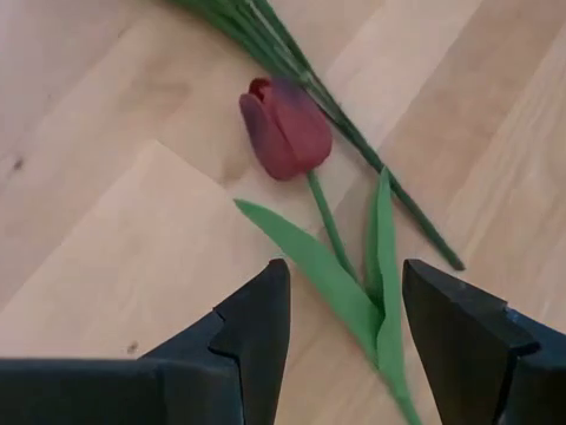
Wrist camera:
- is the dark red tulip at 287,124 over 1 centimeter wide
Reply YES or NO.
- YES
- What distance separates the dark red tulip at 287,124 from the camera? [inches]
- 6.3 inches
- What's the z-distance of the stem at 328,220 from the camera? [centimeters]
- 18.8 centimeters
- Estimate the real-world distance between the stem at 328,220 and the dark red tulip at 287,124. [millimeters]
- 52 millimeters
